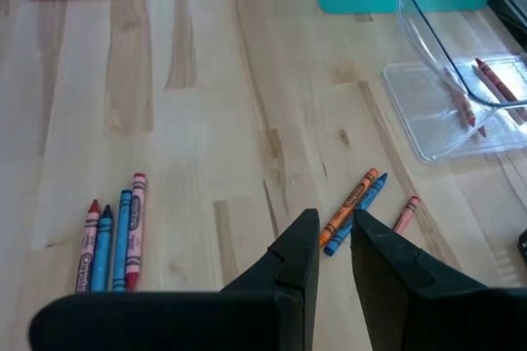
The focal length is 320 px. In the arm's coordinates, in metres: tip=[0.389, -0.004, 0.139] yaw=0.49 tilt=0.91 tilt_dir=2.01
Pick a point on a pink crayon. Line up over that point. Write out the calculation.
Pink crayon: at (407, 212)
Where the gripper would land: (310, 300)
Gap right in the image ≈ 0.082 m
Gap up in the image ≈ 0.072 m
Image right, in the arm's axes = (cos(yaw), sin(yaw)) = (cos(0.49), sin(0.49)) = (0.882, 0.471)
Image up, in the arm's axes = (-sin(yaw), cos(yaw)) = (-0.471, 0.882)
Move = gap right × image right + gap up × image up = 0.082 × (0.882, 0.471) + 0.072 × (-0.471, 0.882) = (0.038, 0.102) m
Target = tip + move = (0.389, -0.004) + (0.038, 0.102) = (0.427, 0.098) m
Distance to move = √(0.038² + 0.102²) = 0.109 m
Already lined up (within 0.02 m)? 0.109 ≥ 0.02, so no
